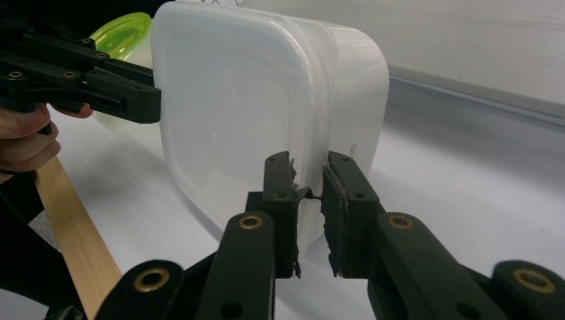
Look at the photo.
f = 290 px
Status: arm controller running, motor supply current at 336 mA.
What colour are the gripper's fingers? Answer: Black
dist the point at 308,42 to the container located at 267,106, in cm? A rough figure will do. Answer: 3
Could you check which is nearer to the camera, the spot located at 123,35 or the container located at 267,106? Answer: container
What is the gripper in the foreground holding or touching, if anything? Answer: The edge of a white container
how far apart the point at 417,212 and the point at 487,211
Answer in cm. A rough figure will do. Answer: 3
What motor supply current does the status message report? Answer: 336 mA
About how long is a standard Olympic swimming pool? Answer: An Olympic swimming pool is 50 metres long.
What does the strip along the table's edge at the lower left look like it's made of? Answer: It looks like it is made of wood.
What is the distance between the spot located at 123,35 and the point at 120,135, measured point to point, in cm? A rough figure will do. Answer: 11
